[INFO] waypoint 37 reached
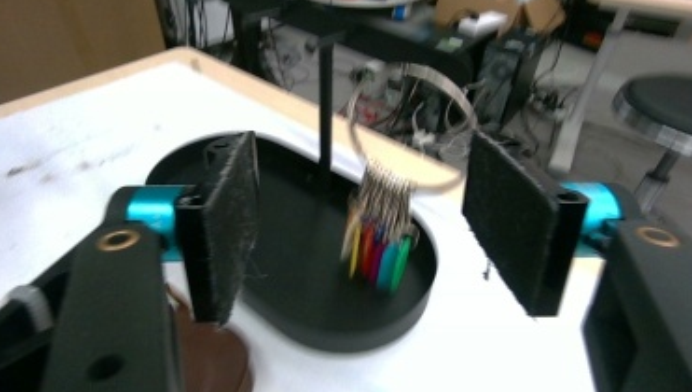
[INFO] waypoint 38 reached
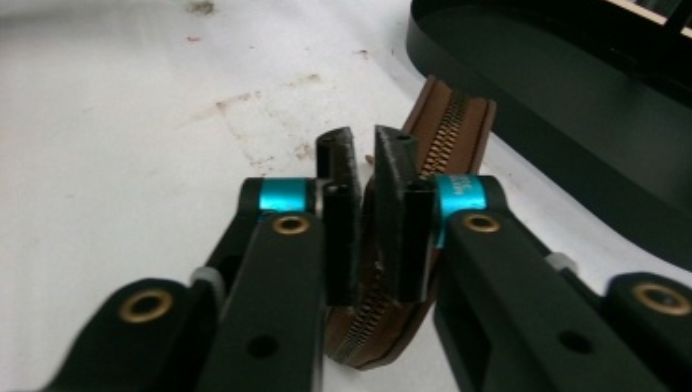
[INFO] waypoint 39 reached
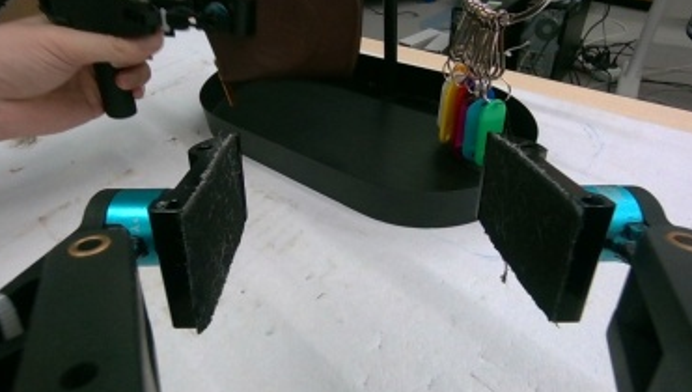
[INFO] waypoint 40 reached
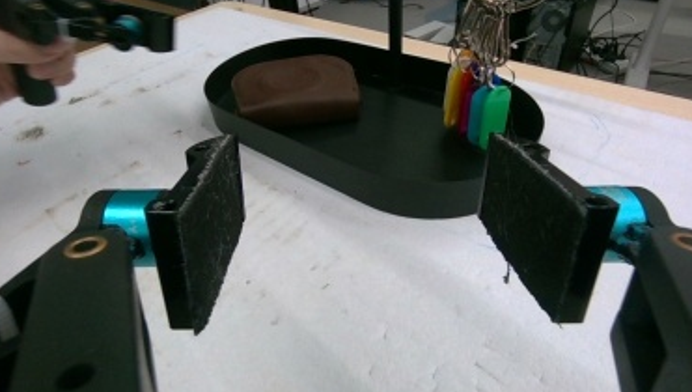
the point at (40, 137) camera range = 15 inches
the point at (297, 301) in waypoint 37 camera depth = 13 inches
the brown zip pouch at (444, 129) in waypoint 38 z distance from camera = 5 inches
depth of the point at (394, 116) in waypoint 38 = 10 inches
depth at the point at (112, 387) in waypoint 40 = 2 inches
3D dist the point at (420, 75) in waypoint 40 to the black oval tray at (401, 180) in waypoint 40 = 6 inches
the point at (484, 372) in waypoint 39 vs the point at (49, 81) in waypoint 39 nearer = The point at (484, 372) in waypoint 39
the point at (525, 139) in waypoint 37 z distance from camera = 66 inches
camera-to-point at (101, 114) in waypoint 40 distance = 16 inches
